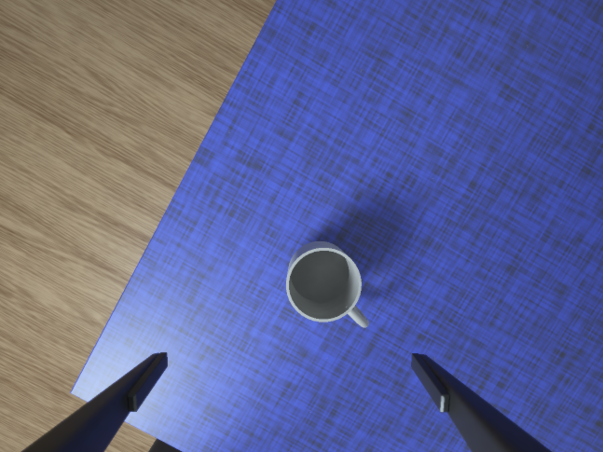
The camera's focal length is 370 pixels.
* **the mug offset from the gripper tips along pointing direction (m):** 0.350
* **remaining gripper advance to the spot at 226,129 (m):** 0.368
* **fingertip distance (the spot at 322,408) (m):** 0.421
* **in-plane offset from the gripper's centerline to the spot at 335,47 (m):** 0.054 right and 0.222 up
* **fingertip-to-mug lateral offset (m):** 0.043 right
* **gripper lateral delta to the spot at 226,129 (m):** 0.081 left
